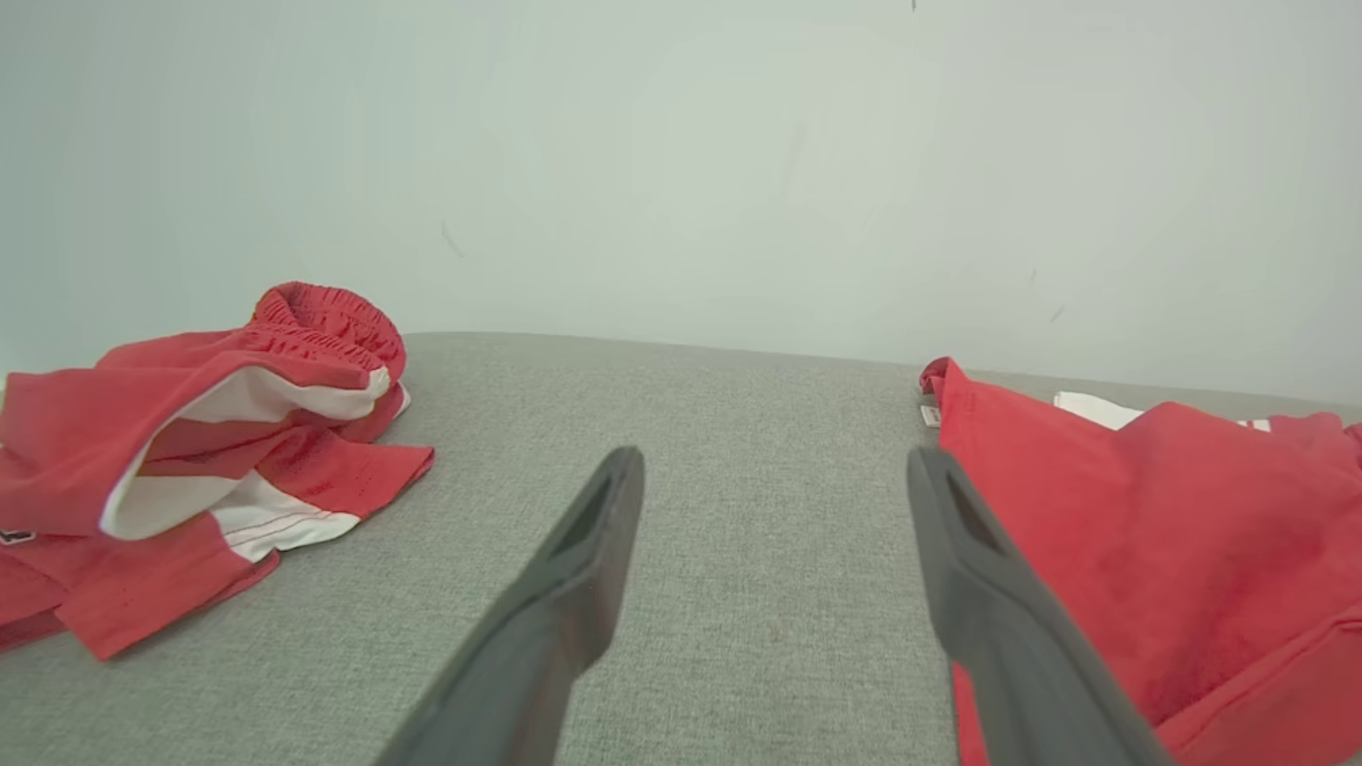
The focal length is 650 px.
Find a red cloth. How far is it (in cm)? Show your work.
Position in the image: (186, 462)
Endpoints: (103, 359), (188, 613)
Size in pixels = √((188 - 103)² + (613 - 359)²) = 268 px
True size ≈ 9.2 cm
Depth = focal length · true size / size in pixels = 650 · 9.2 / 268 = 22.3 cm
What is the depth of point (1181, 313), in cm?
61.5
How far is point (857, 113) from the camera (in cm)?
54.1
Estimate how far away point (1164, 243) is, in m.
0.585
